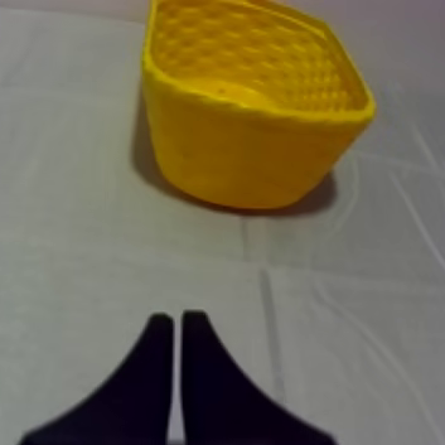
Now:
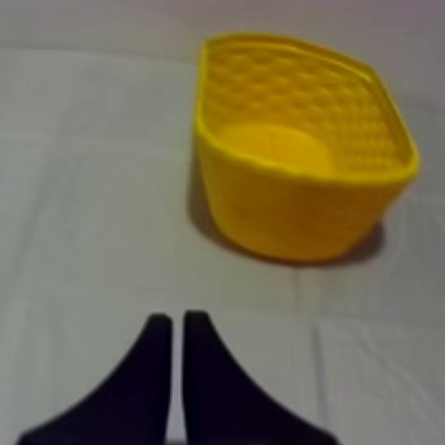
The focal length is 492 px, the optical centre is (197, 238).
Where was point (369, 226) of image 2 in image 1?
[323, 175]
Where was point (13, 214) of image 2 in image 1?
out of view
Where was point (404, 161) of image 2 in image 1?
[359, 108]
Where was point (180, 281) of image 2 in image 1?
[122, 227]
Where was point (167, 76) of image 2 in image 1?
[114, 34]
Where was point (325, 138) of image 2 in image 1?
[275, 94]
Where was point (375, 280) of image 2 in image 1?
[327, 233]
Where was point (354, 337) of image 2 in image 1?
[308, 288]
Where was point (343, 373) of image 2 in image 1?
[297, 325]
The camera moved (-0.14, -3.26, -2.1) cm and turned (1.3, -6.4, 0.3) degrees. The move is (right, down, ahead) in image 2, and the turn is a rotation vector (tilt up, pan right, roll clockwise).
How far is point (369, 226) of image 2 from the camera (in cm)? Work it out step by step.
Match in image 1: (323, 175)
Lens distortion: too large to triangulate
Depth by eye ~ 37.7 cm
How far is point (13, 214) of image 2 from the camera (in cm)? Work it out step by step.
Match in image 1: out of view, so can't triangulate
Depth by eye ~ 39.8 cm
